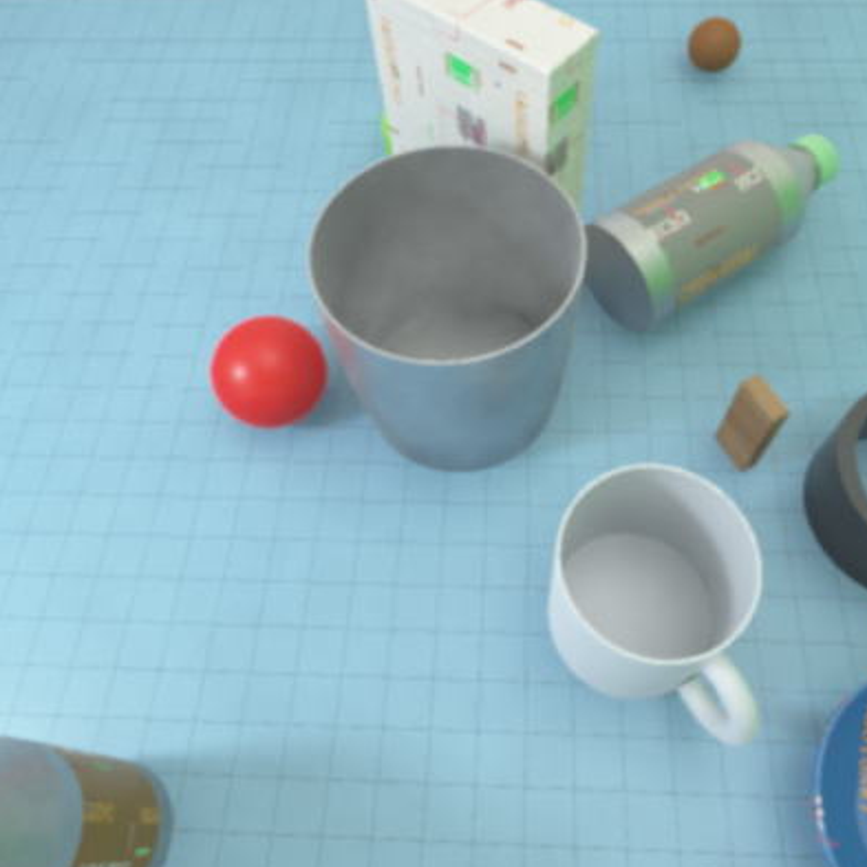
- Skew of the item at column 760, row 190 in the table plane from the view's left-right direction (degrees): 32°
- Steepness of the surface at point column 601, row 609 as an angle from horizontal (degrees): 0°
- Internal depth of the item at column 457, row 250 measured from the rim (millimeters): 114 mm
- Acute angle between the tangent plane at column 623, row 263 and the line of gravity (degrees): 1°
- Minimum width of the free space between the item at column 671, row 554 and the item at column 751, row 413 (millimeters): 54 mm
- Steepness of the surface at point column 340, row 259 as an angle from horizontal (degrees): 89°
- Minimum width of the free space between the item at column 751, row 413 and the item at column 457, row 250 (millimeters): 77 mm
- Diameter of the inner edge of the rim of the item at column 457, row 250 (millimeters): 111 mm
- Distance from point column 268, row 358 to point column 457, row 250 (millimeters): 112 mm
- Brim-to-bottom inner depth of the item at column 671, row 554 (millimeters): 77 mm
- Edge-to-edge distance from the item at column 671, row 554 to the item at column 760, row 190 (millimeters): 103 mm
